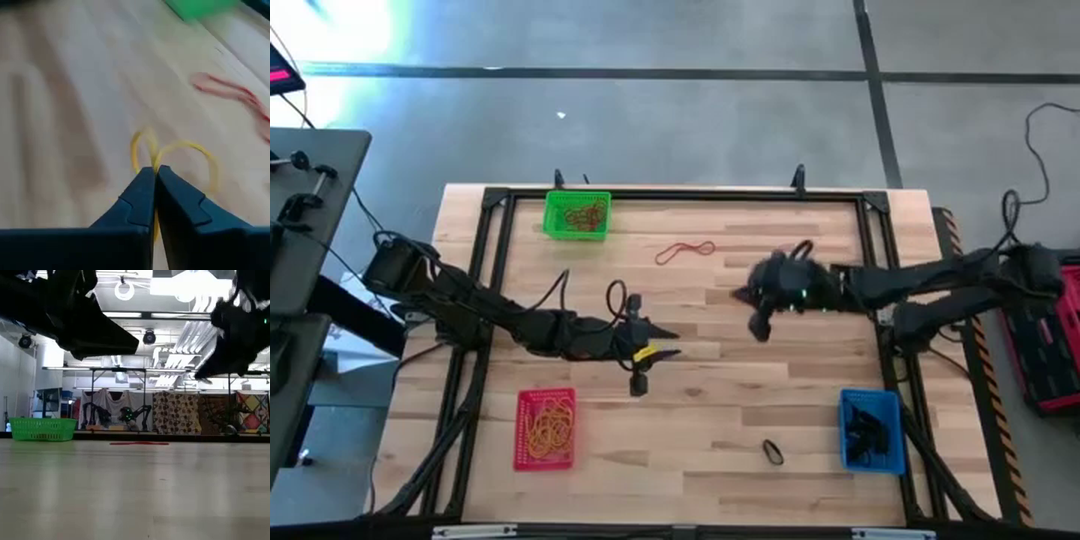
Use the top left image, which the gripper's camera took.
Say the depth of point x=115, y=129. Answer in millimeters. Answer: 286 millimeters
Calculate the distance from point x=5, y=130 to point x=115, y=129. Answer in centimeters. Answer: 13.9 centimeters
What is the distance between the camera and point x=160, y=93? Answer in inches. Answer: 12.3 inches
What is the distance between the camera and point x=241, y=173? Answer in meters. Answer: 0.239 meters
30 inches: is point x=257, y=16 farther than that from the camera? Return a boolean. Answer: False
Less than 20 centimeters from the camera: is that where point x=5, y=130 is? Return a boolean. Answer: False
